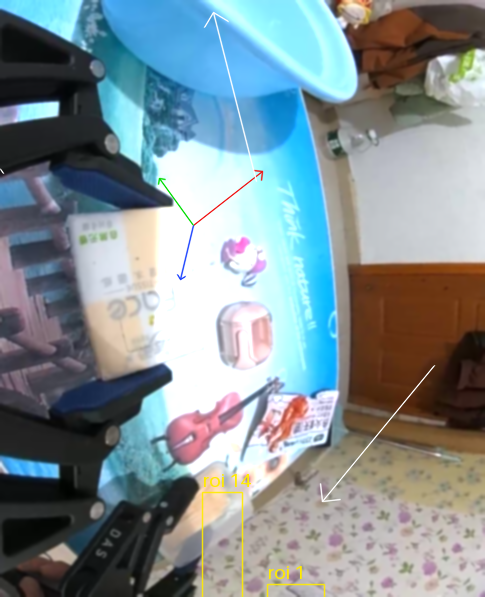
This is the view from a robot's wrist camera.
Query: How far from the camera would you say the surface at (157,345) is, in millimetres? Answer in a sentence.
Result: It's roughly 102 mm from the lens.
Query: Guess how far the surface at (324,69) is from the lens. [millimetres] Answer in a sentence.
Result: The depth is 170 mm.
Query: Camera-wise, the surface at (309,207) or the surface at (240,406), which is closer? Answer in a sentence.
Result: Pretty sure it's the surface at (240,406).
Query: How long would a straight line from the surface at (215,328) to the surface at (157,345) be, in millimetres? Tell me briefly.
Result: Best guess: 95 mm.
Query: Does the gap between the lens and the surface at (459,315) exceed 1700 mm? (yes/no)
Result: No
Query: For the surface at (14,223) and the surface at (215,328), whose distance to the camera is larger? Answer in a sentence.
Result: My answer is the surface at (215,328).
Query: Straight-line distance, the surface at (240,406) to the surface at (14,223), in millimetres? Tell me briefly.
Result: Roughly 205 mm in a straight line.
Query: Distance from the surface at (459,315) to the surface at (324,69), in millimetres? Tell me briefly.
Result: Around 1392 mm, point to point.
